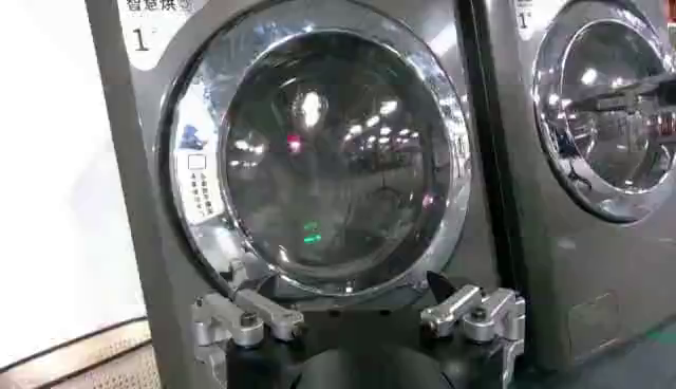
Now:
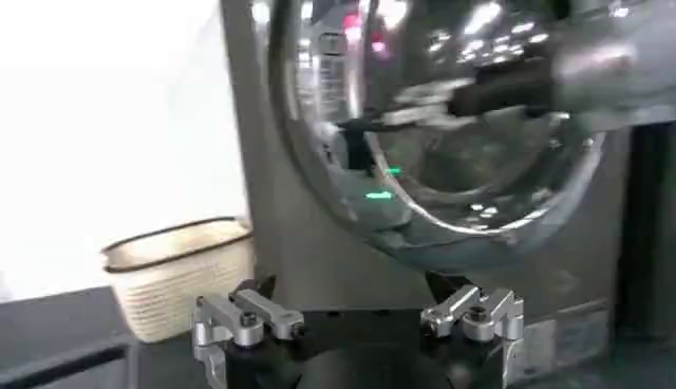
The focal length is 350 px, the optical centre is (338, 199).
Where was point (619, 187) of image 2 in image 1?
[490, 241]
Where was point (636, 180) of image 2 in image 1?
[502, 233]
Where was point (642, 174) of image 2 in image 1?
[505, 228]
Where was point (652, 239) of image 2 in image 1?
[524, 282]
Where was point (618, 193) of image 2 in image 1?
[490, 246]
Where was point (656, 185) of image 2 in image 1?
[516, 236]
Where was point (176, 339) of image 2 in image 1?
out of view
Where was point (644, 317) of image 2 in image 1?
[535, 354]
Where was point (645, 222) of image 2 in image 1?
[517, 268]
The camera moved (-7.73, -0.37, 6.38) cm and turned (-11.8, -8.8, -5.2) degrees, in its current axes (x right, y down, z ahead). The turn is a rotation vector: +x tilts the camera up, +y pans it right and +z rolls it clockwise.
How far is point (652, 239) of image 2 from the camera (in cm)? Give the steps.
In image 1: (524, 282)
Lens distortion: small
Without the rotation = (524, 282) rotated by (11.8, 8.8, 5.2) degrees = (586, 233)
Shift in x = 586 - 652 = -66 px
Pixels from centre = 586 - 338 = 248 px
Depth = (focal length · move right - pixels from centre · move ahead) / shift = (350 · (-7.73) - 248 · 6.38) / (-66) = (-2705.5 - 1582.24) / (-66) = -4287.74 / (-66) = 65.0 cm
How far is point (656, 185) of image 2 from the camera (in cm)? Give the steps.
In image 1: (516, 236)
Lens distortion: small
Without the rotation = (516, 236) rotated by (11.8, 8.8, 5.2) degrees = (587, 184)
Shift in x = 587 - 656 = -69 px
Pixels from centre = 587 - 338 = 249 px
Depth = (focal length · move right - pixels from centre · move ahead) / shift = (350 · (-7.73) - 249 · 6.38) / (-69) = (-2705.5 - 1588.62) / (-69) = -4294.12 / (-69) = 62.2 cm
